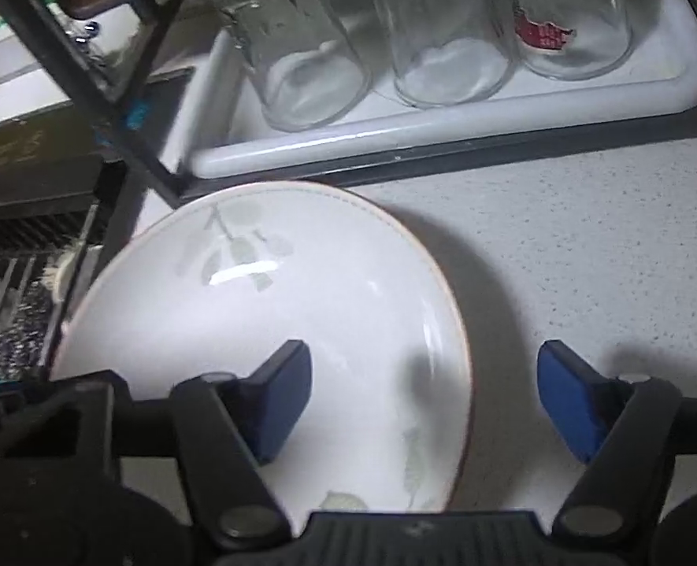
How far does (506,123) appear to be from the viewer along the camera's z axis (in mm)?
238

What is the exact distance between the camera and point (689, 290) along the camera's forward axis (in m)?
0.196

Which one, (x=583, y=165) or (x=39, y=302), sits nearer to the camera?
(x=583, y=165)

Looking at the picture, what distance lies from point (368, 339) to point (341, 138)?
94mm

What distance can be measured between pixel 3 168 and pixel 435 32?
0.363m

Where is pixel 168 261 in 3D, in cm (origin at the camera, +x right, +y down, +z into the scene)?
(-8.2, -0.8, 25.5)

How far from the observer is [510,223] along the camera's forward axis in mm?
236

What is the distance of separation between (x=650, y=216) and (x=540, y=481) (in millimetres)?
116

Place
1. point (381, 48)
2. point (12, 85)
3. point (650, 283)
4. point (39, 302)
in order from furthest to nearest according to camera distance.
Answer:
point (12, 85)
point (39, 302)
point (381, 48)
point (650, 283)

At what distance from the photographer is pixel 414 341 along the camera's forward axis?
20.7 cm

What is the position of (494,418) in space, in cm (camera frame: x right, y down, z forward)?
(5.1, 5.0, 20.3)

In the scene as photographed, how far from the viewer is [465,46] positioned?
0.849 ft

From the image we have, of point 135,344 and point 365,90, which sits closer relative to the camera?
point 135,344

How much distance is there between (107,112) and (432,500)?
0.679 ft

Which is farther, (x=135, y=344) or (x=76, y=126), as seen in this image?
(x=76, y=126)

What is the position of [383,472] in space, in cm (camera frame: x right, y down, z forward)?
(1.1, 7.0, 20.6)

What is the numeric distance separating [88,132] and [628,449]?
0.403 meters

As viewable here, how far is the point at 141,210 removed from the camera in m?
0.317

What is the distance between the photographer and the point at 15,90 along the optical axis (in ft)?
1.532

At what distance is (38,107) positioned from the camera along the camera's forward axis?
0.433m

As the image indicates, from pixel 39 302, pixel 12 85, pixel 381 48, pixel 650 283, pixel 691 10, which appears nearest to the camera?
pixel 650 283

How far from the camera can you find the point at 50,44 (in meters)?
0.202

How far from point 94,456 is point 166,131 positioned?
1.015 ft
